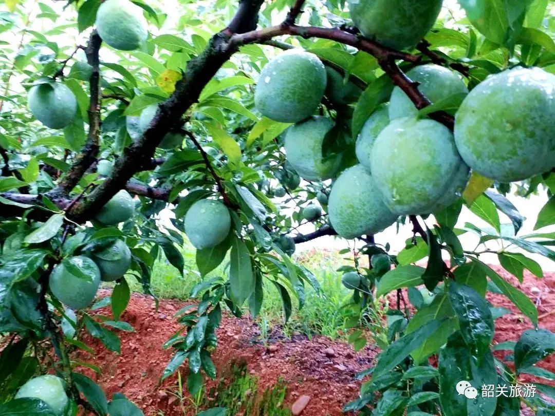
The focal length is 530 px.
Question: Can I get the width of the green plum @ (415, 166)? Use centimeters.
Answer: 4.8 cm.

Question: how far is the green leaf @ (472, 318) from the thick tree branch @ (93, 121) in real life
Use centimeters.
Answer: 38.3 cm.

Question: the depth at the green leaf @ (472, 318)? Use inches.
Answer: 12.8 in.

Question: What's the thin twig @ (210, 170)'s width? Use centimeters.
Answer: 0.4 cm.

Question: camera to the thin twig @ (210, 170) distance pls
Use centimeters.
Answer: 47.4 cm.

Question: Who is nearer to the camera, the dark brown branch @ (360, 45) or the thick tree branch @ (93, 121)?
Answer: The dark brown branch.

